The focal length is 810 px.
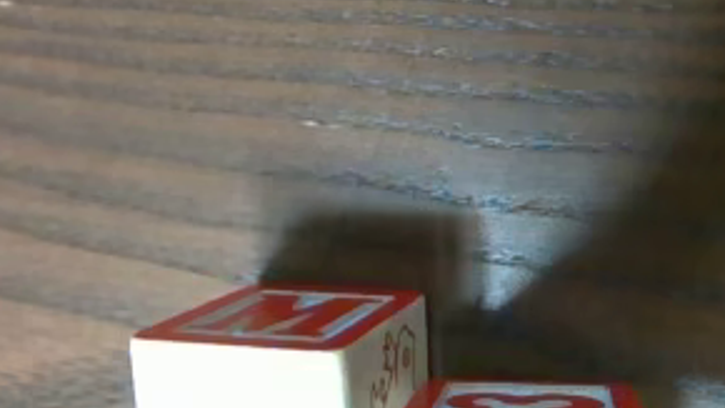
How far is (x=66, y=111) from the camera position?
14.6cm

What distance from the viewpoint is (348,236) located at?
4.98 inches

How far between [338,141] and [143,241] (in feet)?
0.132

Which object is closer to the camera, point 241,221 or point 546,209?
point 546,209

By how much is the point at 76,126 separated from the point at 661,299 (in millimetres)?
99

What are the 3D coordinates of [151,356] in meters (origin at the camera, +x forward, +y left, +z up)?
(0.108, 0.026, -0.019)

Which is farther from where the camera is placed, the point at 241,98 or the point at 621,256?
the point at 241,98

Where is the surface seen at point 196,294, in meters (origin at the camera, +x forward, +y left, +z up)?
(0.140, 0.027, -0.015)

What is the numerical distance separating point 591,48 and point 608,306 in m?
0.036

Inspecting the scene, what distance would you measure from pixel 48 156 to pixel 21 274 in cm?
2.3

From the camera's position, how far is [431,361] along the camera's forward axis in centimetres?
12.3

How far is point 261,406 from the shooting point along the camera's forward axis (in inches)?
4.02

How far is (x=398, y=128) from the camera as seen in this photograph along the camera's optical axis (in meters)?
0.121

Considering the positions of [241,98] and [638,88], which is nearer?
[638,88]

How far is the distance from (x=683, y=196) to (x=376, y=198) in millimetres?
45

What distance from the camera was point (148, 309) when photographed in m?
0.145

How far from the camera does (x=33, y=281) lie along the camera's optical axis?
6.07 inches

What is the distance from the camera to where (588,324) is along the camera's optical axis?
112 millimetres

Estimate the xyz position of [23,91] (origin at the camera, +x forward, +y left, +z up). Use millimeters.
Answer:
(149, 56, 19)

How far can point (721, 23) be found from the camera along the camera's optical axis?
0.326 feet

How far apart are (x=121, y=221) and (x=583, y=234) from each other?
0.256 ft
